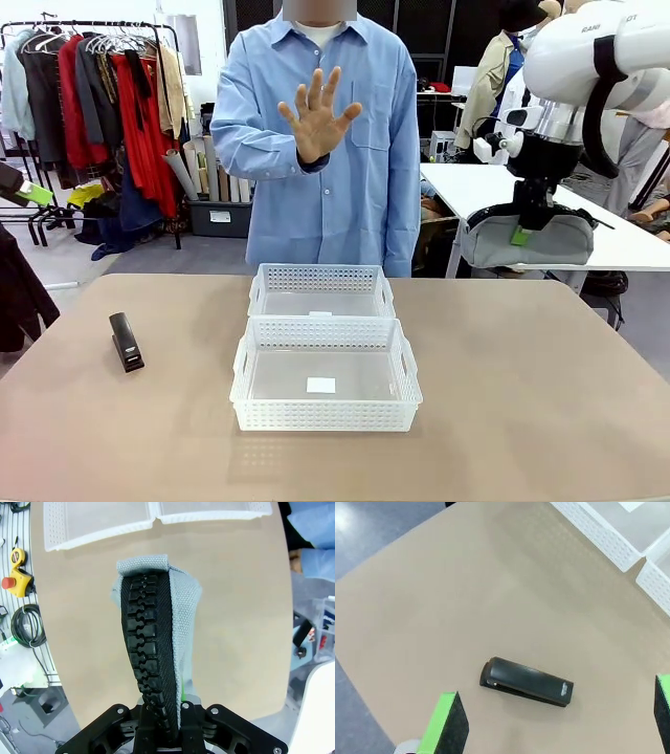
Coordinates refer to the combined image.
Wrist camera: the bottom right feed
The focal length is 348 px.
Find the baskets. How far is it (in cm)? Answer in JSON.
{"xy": [594, 531], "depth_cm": 54.4}
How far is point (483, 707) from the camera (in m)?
0.439
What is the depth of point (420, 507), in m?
1.651
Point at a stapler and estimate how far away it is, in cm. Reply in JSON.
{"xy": [527, 683], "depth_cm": 41.3}
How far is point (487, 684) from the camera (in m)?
0.435
